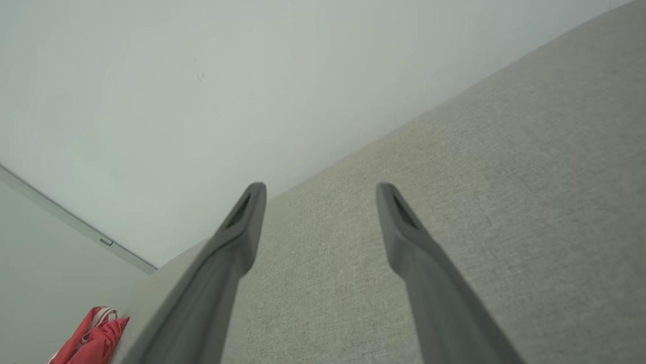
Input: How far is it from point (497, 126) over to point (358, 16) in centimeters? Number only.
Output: 31.9
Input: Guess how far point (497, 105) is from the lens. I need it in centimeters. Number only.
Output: 30.6
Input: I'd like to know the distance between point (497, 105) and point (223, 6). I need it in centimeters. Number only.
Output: 46.4
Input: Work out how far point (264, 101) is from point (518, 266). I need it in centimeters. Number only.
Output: 51.0
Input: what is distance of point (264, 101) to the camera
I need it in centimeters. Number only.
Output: 56.8
